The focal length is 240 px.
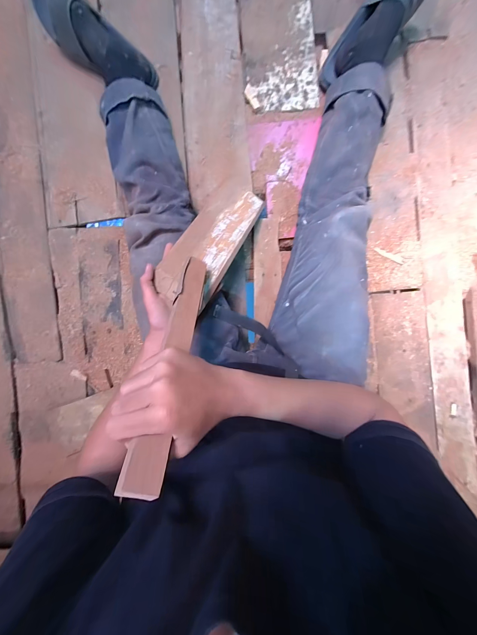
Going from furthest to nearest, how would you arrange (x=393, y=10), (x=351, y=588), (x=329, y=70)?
(x=329, y=70) > (x=393, y=10) > (x=351, y=588)

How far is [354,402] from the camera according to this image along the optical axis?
0.300 meters

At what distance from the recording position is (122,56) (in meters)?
0.525

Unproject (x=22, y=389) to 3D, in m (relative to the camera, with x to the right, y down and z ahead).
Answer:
(-0.579, 0.192, 0.649)

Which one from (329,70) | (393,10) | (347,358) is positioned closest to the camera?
(347,358)

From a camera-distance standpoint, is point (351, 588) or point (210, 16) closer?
point (351, 588)

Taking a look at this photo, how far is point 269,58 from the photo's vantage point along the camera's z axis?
0.605 metres

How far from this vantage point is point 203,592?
173 mm

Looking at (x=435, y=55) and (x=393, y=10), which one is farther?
(x=435, y=55)

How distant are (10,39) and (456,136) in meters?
1.141

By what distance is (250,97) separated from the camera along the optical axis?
0.594 metres

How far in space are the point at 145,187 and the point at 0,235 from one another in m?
0.444

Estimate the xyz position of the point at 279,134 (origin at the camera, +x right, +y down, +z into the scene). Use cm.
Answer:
(10.3, -46.5, 61.4)

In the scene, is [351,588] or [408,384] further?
[408,384]

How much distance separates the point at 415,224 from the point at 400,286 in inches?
6.25

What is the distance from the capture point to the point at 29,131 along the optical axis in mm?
611

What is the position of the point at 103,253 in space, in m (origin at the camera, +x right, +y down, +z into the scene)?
(-0.346, -0.164, 0.618)

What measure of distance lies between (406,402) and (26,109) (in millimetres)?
1209

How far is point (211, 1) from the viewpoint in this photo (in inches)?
23.86

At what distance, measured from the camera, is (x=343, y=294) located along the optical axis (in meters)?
0.429

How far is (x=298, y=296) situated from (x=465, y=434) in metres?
0.584

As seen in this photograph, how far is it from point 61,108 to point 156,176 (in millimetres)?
382

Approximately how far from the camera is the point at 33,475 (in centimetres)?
64.8
